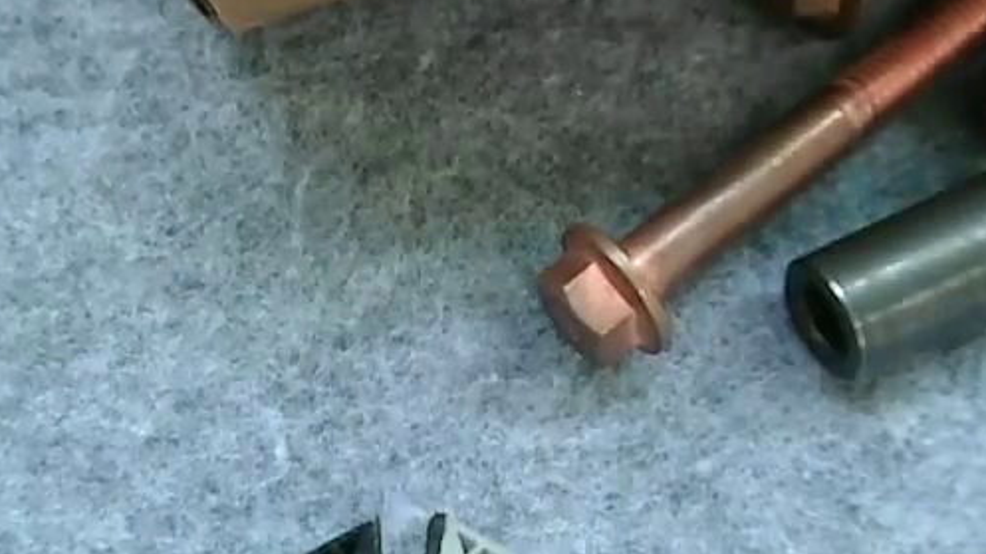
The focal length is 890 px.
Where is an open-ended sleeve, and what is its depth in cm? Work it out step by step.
Pixel: (933, 265)
Edge pixels: (911, 208), (972, 338)
Span in the image = sqrt((972 - 911)^2 + (338 - 208)^2) = 144 px
Real span ≈ 1.8 cm
Distance = focal length * real span / span in the image = 890 * 1.8 / 144 = 11.1 cm
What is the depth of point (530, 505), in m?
0.127
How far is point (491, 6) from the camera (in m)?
0.128
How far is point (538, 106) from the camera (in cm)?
12.7
